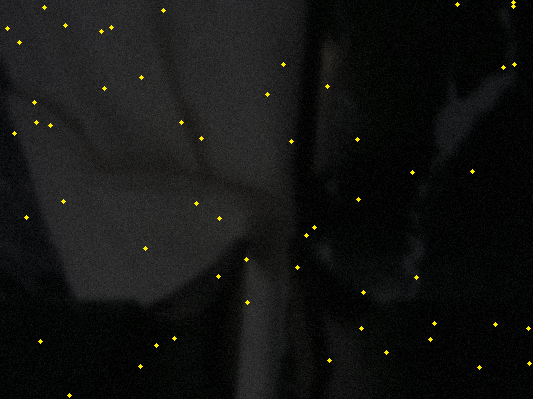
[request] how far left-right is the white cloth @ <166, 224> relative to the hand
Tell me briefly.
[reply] Close to 2.0 in left.
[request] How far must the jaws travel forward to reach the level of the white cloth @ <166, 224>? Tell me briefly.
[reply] Approx. 0.7 in.
